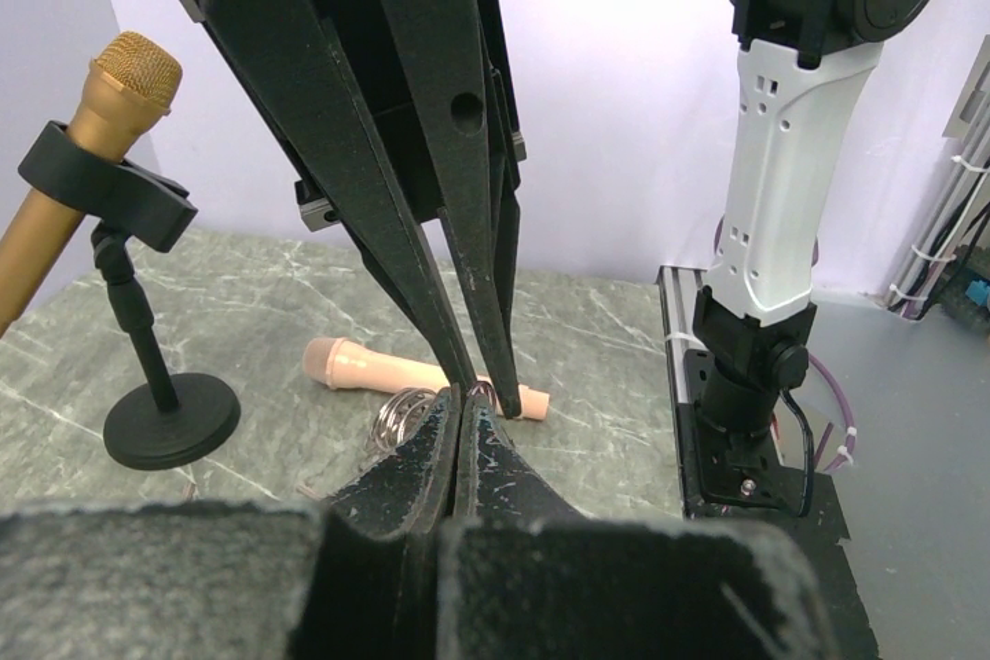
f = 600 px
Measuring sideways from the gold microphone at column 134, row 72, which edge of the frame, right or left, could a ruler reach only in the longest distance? Right.
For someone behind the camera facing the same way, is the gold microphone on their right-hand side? No.
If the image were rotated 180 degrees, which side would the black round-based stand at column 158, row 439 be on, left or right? Right.
